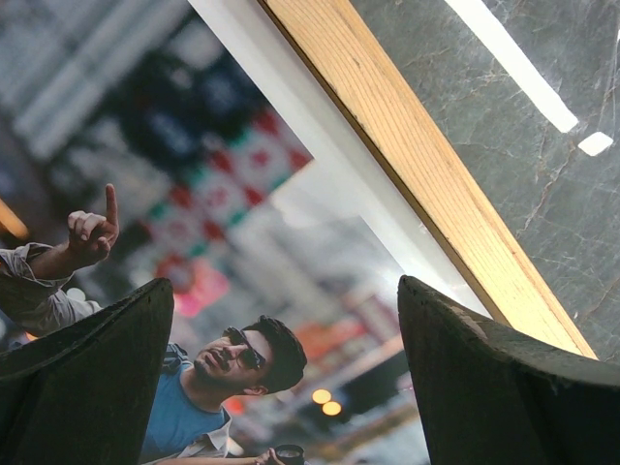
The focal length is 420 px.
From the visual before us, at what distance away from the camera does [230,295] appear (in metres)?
0.170

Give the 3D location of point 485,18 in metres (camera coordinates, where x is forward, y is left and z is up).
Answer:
(0.136, -0.056, 0.068)

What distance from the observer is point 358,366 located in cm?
18.5

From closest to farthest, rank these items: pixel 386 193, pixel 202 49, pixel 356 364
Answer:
pixel 202 49, pixel 386 193, pixel 356 364

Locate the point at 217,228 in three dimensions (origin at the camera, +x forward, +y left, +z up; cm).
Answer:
(15.9, 3.6, 0.2)

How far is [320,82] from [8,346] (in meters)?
0.176

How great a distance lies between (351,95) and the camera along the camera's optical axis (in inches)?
5.18

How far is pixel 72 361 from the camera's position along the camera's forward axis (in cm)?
7.7

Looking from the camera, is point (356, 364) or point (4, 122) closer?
point (4, 122)

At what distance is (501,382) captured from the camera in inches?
3.08

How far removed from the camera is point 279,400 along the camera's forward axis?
192 mm

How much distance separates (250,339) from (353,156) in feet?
0.291

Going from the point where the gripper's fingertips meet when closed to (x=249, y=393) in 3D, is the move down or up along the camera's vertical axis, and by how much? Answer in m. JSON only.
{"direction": "down", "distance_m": 0.055}

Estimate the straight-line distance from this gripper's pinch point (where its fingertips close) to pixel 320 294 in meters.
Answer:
0.027

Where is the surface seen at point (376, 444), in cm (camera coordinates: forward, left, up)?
(20.3, -3.2, -10.3)

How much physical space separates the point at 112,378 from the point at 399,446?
157 millimetres

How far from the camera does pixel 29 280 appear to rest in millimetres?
166

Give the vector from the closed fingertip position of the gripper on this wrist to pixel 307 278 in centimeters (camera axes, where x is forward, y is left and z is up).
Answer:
(1.9, -0.9, 0.1)

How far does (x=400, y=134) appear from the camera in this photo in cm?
13.7

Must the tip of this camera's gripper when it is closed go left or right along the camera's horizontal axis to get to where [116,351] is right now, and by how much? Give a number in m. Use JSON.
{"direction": "left", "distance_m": 0.037}

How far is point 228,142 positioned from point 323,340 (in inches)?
3.59

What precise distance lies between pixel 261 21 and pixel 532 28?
0.286 feet

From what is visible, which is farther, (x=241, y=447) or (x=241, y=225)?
(x=241, y=447)

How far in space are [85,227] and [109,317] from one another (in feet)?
0.231

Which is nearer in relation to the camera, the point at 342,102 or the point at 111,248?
the point at 342,102

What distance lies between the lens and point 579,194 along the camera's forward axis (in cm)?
16.0

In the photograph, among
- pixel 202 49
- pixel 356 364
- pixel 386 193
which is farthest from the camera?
pixel 356 364
